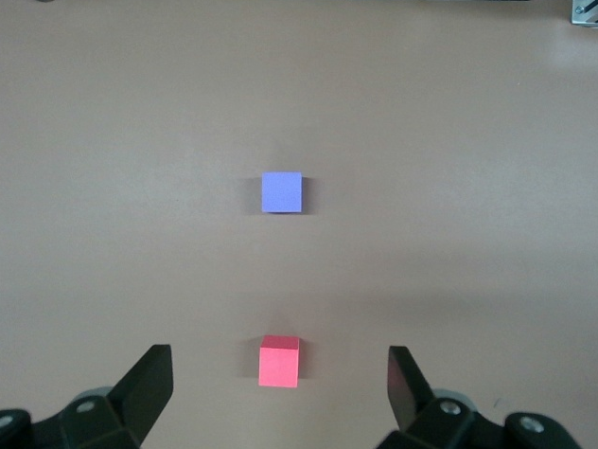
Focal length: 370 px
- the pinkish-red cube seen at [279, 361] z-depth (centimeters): 57.0
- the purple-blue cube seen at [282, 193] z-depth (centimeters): 56.2
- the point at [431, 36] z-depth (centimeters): 61.1
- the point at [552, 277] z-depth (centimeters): 61.4
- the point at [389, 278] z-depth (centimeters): 62.0
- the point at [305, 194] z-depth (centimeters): 62.1
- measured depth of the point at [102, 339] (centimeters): 63.1
